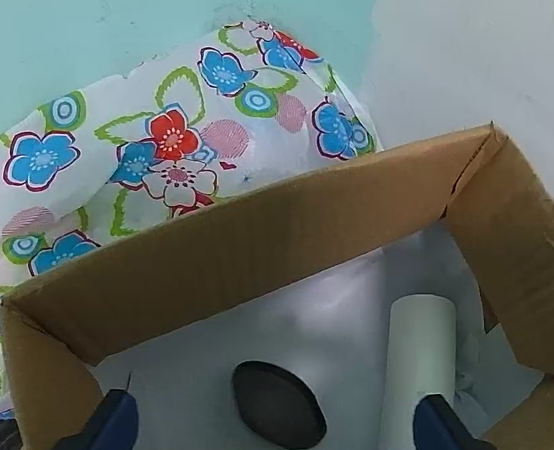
Q1. distance from camera to the spot at 149,147?
A1. Measured from the camera, the spot at 149,147 is 38 cm away.

Q2. Tell me how far into the scene the spot at 114,91 sits, measured from the camera.
A2. The camera is separated from the spot at 114,91 by 41 cm.

Q3. How far away from the viewer does the spot at 220,392 sit?
A3. The range from the camera to the spot at 220,392 is 23 cm.

Q4. Could you tell me how far apart the spot at 224,381 and the spot at 114,91 really are?
A4. Straight-line distance, the spot at 224,381 to the spot at 114,91: 33 cm.

Q5. Along the viewing direction, how far away is the spot at 481,172?
A5. The distance from the camera to the spot at 481,172 comes out to 20 cm.

